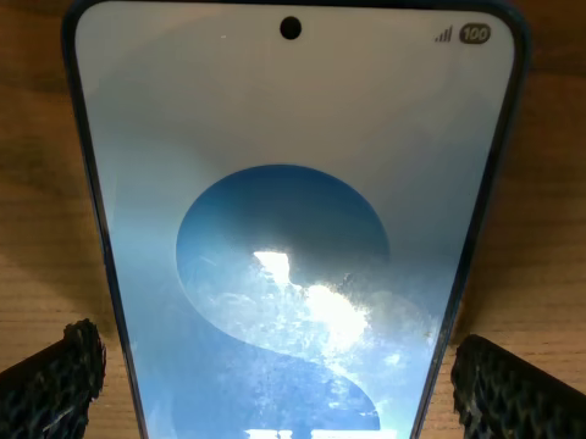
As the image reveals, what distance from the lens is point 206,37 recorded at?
0.064 m

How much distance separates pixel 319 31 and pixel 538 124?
0.153 ft

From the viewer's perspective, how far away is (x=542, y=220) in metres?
0.086

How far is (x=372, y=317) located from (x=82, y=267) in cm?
6.8

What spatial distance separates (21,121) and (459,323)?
0.107 metres

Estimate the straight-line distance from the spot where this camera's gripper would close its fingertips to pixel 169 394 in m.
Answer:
0.029

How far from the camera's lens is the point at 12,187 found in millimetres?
83

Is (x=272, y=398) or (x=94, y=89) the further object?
(x=272, y=398)

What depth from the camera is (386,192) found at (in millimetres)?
74

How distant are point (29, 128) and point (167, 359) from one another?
0.059 metres

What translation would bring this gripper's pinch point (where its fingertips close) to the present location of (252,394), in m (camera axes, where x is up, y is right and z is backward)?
(-0.009, -0.005, -0.002)

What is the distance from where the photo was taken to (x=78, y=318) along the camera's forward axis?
9.9 centimetres

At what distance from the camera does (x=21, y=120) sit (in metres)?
0.076

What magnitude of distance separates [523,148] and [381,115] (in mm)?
32

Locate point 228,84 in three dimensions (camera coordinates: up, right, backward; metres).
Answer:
(0.023, -0.011, -0.067)

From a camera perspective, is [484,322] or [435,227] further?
[484,322]

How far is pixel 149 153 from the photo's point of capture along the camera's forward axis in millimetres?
71

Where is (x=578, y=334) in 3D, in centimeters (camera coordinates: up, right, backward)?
(-2.9, 7.1, -10.0)

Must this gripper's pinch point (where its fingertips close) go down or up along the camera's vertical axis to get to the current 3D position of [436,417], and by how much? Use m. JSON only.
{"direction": "down", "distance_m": 0.023}

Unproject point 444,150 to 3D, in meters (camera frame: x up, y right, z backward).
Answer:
(0.012, 0.027, -0.071)

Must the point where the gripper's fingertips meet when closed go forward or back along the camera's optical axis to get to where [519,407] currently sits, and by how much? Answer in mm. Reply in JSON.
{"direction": "back", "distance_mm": 17}

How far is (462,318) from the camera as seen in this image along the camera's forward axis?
0.321 feet

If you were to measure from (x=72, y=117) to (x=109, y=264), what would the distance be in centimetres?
3.1

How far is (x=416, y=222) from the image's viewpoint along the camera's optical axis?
0.077 meters

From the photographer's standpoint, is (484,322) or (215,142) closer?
(215,142)
